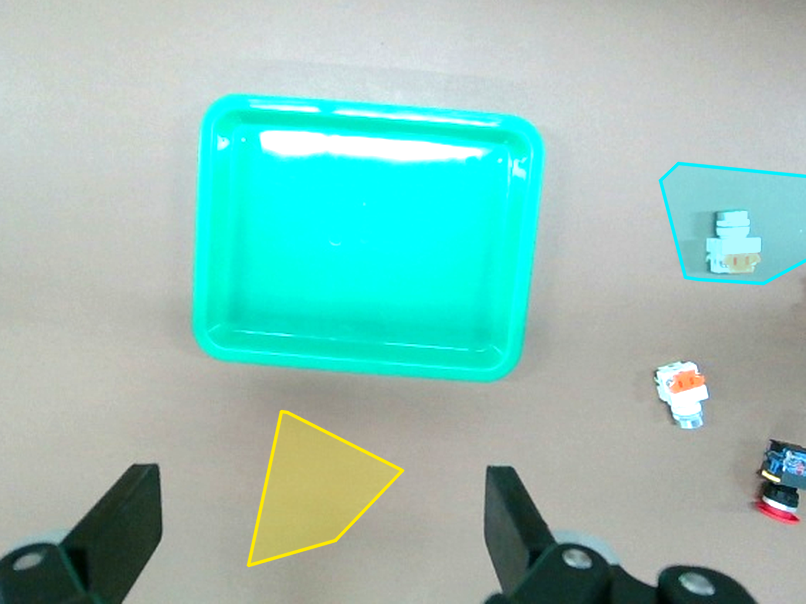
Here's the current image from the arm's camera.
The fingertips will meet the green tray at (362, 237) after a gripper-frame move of 1 inch right, 2 inches up and 16 inches forward.
